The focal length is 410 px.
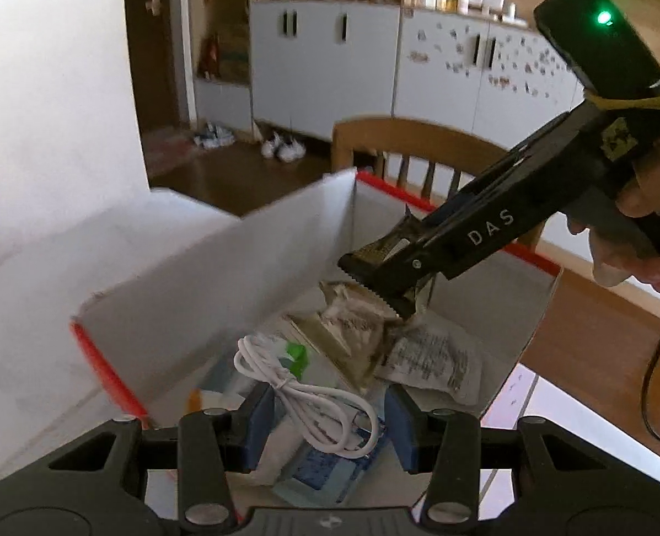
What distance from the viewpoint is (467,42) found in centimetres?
153.9

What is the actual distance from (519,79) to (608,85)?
67.00 inches

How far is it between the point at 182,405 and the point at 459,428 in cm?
25.8

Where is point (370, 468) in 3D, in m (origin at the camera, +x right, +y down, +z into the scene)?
(0.028, 0.138, 0.260)

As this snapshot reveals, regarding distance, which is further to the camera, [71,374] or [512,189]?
[71,374]

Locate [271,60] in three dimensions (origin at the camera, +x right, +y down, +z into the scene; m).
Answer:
(-0.348, -1.250, 2.245)

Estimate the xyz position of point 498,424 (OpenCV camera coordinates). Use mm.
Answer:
(136, 124, 294)

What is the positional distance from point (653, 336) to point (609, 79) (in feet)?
6.395

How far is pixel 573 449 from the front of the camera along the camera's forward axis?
76 mm

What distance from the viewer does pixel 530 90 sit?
1480 millimetres

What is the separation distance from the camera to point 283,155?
8.092 feet

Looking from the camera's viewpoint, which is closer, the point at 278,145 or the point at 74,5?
the point at 74,5

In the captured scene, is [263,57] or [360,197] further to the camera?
[263,57]

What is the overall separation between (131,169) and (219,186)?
3.392 ft

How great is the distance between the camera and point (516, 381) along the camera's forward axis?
0.331 meters

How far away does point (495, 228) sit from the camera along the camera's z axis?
14.9 cm

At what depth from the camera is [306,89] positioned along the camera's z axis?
220.1cm

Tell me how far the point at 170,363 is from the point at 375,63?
1.944 meters

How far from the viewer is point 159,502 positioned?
235mm

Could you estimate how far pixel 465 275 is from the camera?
0.343m

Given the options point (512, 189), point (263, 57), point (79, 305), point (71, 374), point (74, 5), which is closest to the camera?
point (512, 189)

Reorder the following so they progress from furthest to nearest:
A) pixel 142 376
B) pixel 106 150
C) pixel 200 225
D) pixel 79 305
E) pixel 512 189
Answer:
pixel 106 150 > pixel 200 225 > pixel 79 305 > pixel 142 376 > pixel 512 189

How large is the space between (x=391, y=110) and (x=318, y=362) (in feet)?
6.197
